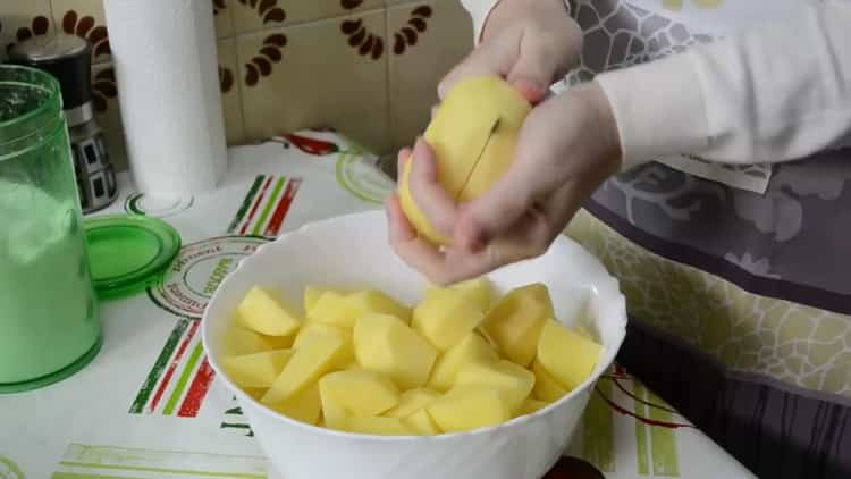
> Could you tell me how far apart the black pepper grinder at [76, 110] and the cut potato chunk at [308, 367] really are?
422 mm
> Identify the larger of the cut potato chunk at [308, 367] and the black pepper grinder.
The black pepper grinder
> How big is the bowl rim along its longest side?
252 mm
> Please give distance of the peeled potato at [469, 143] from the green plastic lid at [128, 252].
466 mm
